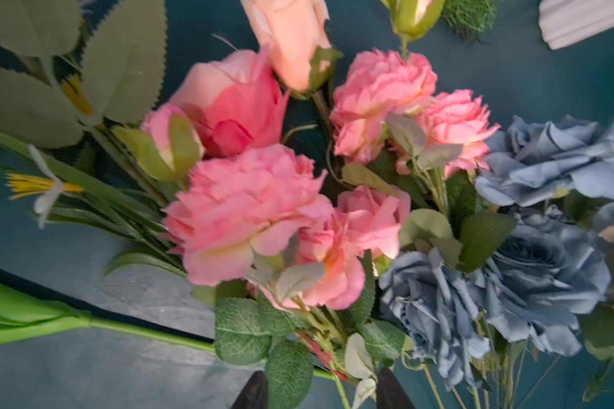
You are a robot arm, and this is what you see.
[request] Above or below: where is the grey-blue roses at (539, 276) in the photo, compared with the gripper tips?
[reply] above
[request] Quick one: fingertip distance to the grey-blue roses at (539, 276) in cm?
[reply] 15
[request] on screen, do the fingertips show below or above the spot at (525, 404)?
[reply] above
